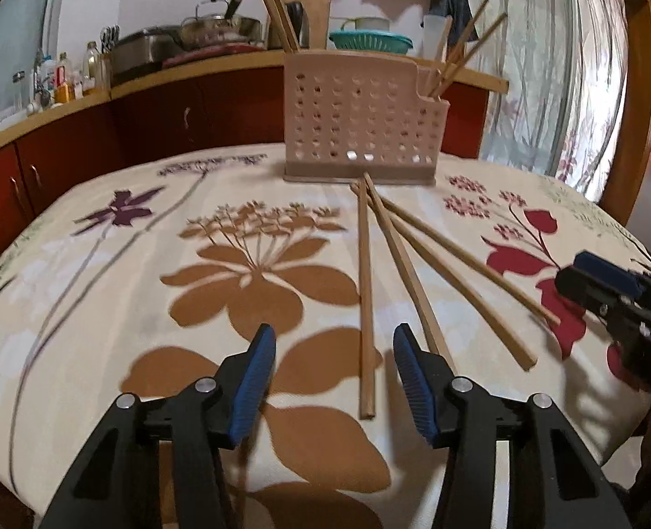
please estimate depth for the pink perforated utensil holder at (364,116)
From the lens, the pink perforated utensil holder at (364,116) is about 26.4cm away.
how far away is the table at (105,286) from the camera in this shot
The distance from the camera to the table at (105,286) is 16.1cm.
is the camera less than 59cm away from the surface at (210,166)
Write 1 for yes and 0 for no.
1
